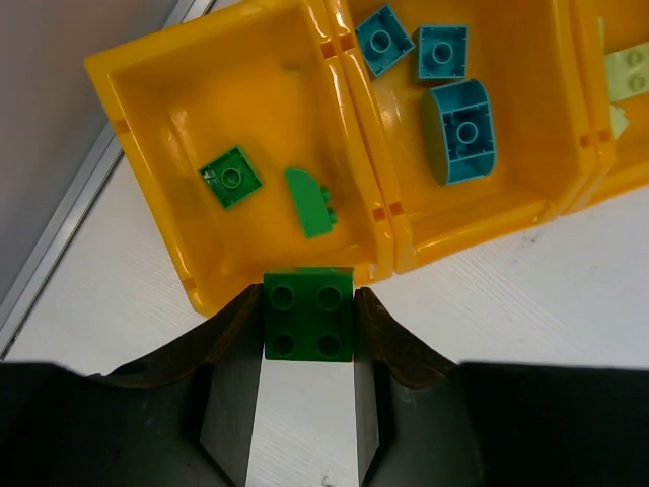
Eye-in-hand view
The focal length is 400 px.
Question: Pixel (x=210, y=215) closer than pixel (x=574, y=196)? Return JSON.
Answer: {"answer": false}

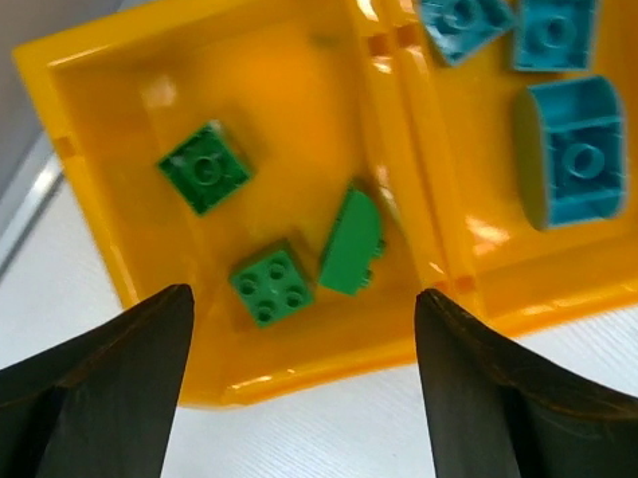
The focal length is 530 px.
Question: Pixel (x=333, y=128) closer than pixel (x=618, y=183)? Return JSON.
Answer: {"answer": false}

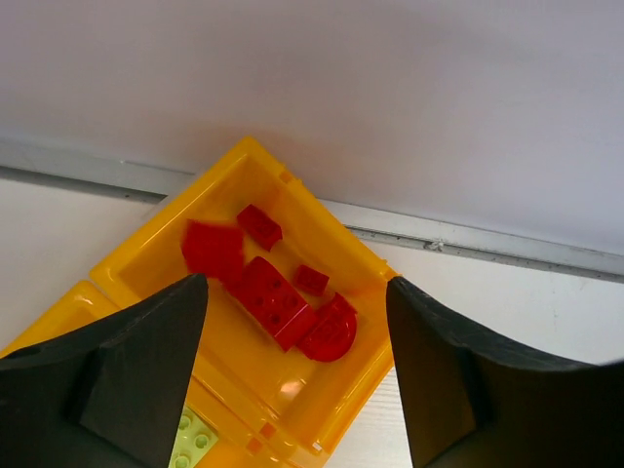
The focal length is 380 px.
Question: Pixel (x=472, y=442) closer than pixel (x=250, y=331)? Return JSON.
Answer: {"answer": true}

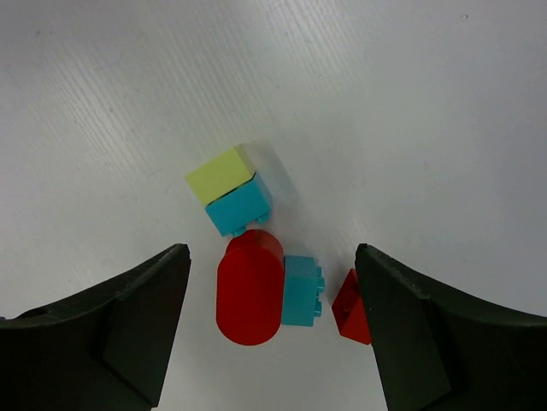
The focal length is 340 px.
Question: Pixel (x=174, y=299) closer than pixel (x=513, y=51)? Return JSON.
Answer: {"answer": true}

